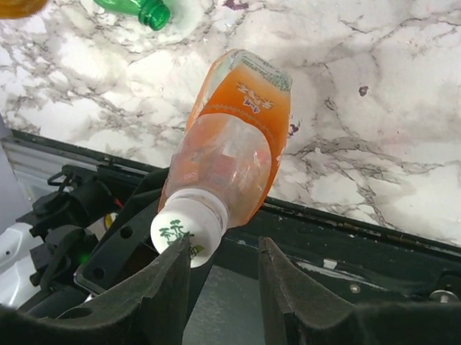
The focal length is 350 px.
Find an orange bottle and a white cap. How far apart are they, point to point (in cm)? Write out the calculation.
Orange bottle: at (226, 160), depth ≈ 17.0 cm
White cap: at (192, 212), depth ≈ 14.8 cm
Offset across the image ≈ 2.8 cm
Depth offset = 17.0 - 14.8 = 2.2 cm
Straight-line distance = sqrt(offset across the image^2 + depth offset^2) = sqrt(2.8^2 + 2.2^2) = 3.6 cm
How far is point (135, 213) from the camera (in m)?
0.273
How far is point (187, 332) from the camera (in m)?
0.718
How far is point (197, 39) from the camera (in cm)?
37.5
